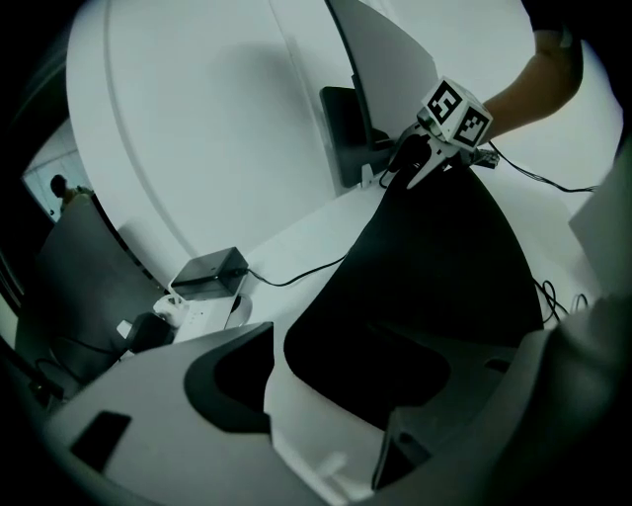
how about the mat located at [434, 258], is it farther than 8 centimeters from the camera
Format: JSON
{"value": true}

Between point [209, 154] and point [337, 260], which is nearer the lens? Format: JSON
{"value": "point [337, 260]"}

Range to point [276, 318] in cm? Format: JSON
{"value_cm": 15.2}

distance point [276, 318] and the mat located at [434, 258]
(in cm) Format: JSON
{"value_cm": 17.7}

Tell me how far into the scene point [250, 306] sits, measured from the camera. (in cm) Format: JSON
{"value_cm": 17.4}

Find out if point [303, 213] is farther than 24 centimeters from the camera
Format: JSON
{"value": true}

